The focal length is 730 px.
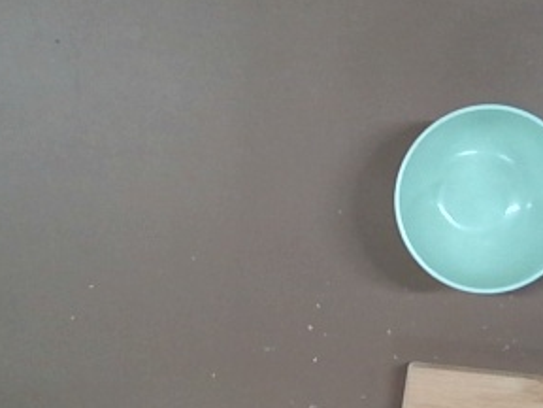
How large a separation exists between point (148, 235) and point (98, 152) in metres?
0.066

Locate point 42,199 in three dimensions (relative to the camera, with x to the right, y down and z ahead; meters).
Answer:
(-0.158, -0.002, 0.538)

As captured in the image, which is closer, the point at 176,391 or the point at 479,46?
the point at 479,46

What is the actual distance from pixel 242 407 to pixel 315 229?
140mm

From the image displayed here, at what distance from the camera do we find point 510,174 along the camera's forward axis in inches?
19.00

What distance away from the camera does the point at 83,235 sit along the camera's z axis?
21.12 inches

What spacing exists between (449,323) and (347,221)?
0.341 feet

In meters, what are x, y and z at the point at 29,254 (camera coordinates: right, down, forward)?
(-0.169, 0.036, 0.541)

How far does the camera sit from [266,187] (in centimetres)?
52.1

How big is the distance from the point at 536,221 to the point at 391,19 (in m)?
0.171

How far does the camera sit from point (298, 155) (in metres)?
0.518

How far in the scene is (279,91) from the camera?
0.517m

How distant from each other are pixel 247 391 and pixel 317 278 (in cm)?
9.7

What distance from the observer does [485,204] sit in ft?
1.609

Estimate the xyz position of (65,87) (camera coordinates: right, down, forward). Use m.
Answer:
(-0.140, -0.078, 0.533)

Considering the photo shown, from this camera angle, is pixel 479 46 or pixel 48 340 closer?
pixel 479 46

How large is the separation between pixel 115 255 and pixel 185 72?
0.450 ft

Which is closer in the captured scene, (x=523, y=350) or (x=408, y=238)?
(x=408, y=238)

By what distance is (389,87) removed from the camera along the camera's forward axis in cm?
50.9

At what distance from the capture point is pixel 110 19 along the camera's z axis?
528mm

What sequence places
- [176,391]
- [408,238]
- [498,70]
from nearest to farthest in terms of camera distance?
1. [408,238]
2. [498,70]
3. [176,391]

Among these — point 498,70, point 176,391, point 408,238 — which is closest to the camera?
point 408,238

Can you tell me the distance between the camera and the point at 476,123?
1.530 feet
